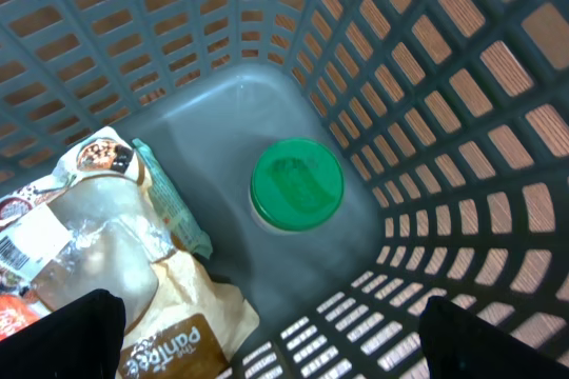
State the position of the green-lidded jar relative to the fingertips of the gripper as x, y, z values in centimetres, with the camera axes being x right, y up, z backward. (2.0, 3.4, -14.5)
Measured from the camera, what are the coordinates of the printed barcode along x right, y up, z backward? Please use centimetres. (-18.3, -4.0, -23.4)
